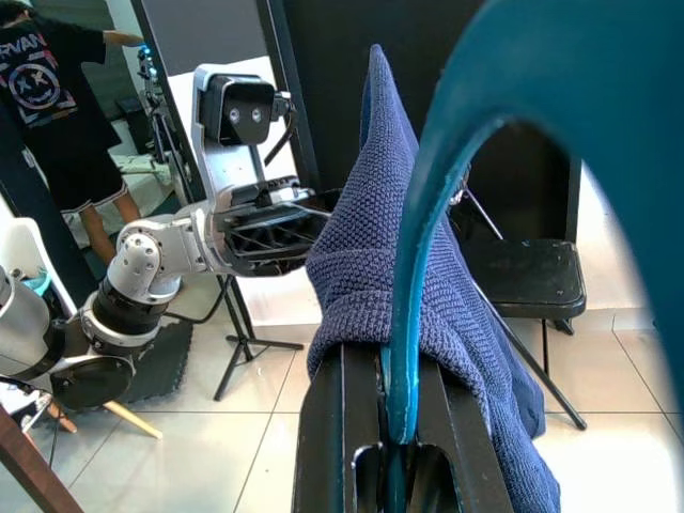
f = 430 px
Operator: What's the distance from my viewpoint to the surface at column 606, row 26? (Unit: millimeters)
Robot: Approximately 49 millimeters.
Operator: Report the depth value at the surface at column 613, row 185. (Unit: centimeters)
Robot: Approximately 5.2 centimeters.
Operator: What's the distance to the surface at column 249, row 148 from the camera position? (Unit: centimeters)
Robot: Approximately 29.9 centimeters.
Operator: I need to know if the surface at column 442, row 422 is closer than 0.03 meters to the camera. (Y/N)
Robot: N.
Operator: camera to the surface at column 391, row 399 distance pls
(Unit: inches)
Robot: Approximately 2.7 inches.
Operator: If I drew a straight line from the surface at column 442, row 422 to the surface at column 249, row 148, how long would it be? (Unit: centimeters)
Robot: Approximately 26.3 centimeters.
